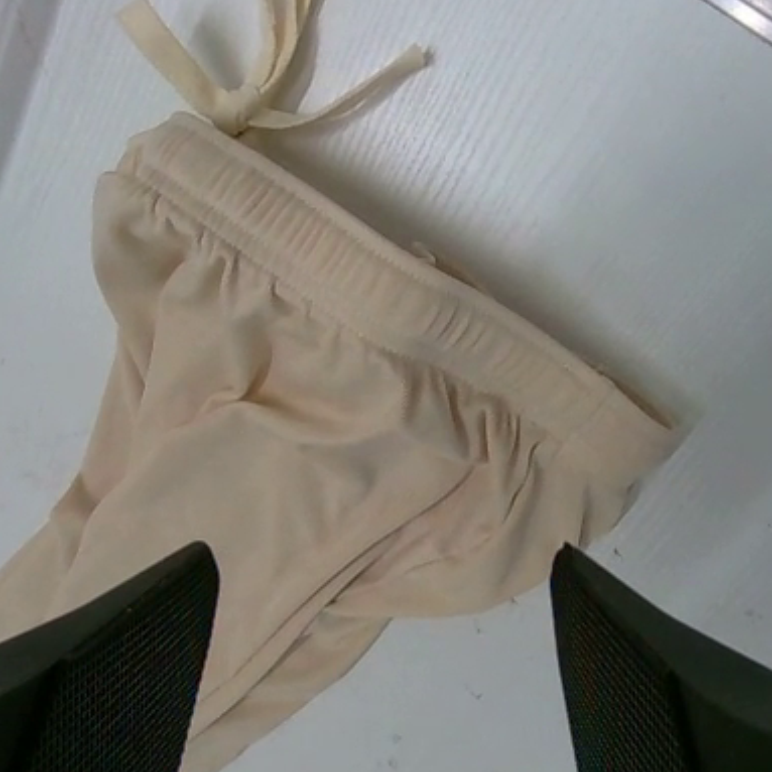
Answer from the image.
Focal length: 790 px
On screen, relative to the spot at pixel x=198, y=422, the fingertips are lower.
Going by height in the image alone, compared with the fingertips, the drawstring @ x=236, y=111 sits higher.
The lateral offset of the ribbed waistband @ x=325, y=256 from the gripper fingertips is 1 inch left.
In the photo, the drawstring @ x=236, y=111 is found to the left of the gripper.
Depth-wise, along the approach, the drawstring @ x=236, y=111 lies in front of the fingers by 9 inches.
